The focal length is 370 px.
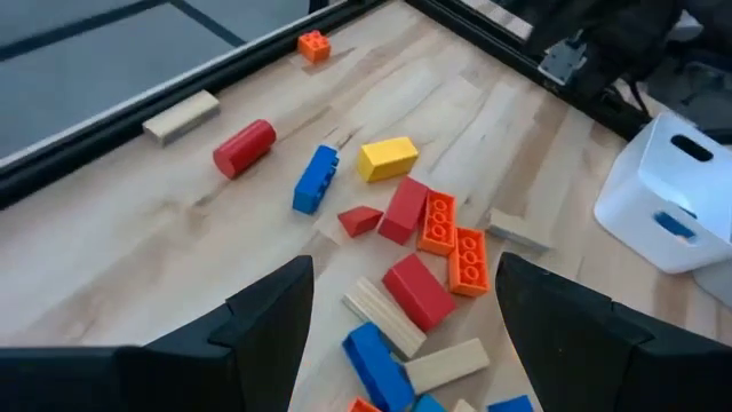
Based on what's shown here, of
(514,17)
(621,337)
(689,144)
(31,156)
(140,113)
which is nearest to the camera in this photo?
(621,337)

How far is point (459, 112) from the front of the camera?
52.3 centimetres

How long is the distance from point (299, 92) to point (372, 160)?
0.149m

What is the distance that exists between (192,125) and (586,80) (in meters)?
0.581

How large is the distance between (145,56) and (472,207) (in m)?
1.776

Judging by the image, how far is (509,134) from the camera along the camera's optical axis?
1.724 feet

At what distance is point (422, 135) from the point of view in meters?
0.475

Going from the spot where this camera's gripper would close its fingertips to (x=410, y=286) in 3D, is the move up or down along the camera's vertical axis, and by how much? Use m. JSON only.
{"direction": "down", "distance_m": 0.047}

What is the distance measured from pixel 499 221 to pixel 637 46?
1.120 feet

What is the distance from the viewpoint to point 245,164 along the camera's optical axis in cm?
36.2

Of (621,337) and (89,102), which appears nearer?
(621,337)

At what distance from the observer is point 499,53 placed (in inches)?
24.77

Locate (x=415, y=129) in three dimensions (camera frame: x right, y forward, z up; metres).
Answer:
(0.059, 0.477, 0.103)

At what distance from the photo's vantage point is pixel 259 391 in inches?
2.71

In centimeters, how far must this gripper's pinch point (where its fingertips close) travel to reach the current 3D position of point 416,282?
21.9

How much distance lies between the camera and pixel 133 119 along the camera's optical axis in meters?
0.349

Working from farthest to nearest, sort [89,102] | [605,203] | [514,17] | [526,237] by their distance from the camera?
[89,102]
[514,17]
[605,203]
[526,237]

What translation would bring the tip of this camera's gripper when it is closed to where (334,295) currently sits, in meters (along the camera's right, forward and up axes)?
(-0.041, 0.218, -0.057)

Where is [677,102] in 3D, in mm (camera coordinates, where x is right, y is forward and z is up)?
(2067, 2457, 720)

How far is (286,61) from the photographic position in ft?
1.589

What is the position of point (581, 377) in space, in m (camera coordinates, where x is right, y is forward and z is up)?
(0.040, 0.069, -0.032)

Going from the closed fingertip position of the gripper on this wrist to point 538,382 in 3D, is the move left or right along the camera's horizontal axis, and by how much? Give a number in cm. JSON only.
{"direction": "right", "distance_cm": 2.9}

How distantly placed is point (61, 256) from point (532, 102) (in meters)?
0.622

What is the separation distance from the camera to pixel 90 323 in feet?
0.874

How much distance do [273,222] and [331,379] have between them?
0.487 ft

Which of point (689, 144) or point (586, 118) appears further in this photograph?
point (586, 118)

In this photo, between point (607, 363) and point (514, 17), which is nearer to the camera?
point (607, 363)
